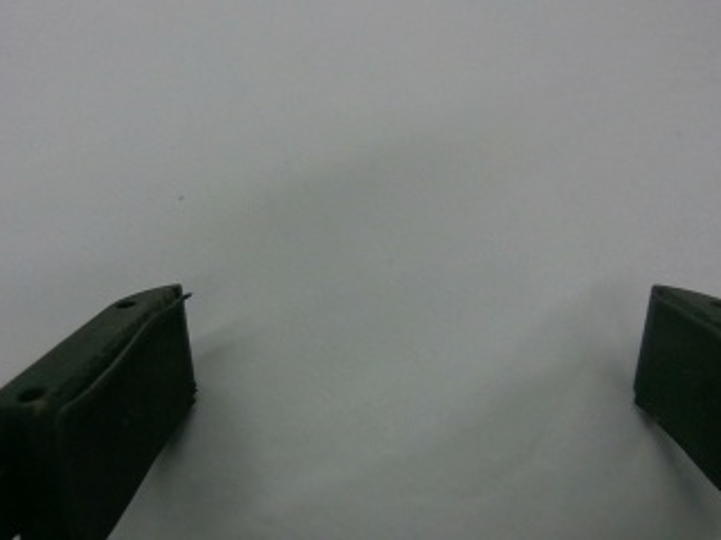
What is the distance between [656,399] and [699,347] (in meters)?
0.016

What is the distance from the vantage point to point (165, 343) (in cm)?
7.8

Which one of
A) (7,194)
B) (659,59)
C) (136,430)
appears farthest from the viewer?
(659,59)

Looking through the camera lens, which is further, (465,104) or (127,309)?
(465,104)

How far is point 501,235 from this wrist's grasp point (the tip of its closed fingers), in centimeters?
2.6

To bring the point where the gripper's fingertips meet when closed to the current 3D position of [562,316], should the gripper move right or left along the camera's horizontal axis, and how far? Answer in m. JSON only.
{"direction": "right", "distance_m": 0.031}

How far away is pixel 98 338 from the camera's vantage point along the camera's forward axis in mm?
69

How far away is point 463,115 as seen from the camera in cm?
13.4

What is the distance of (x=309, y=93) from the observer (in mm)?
138

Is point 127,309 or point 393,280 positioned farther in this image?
point 393,280

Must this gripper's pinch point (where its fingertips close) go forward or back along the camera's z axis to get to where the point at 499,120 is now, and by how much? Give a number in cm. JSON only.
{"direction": "forward", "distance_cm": 2.0}

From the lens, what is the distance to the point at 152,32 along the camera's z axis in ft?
0.495

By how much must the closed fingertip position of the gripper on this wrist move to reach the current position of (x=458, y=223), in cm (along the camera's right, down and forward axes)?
(1.0, -1.9, 0.4)

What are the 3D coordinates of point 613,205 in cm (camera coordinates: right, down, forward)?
(6.3, -1.6, 12.0)

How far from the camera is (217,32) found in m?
0.151

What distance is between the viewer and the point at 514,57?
14.6 centimetres

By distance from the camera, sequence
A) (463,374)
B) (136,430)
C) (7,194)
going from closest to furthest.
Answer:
(136,430), (463,374), (7,194)

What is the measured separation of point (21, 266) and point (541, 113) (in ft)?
0.448

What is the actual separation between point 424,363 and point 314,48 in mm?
102

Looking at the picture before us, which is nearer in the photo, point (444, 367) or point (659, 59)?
point (444, 367)

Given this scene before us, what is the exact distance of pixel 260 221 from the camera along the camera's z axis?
11.8 cm

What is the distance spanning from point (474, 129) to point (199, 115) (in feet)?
0.246

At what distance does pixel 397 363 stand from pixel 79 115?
4.30 inches

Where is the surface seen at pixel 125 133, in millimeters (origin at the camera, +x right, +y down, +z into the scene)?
(-62, -36, 131)

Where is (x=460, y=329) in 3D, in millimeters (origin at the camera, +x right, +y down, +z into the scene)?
(22, 13, 105)

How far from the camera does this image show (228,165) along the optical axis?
0.414ft

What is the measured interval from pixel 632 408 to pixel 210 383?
85 mm
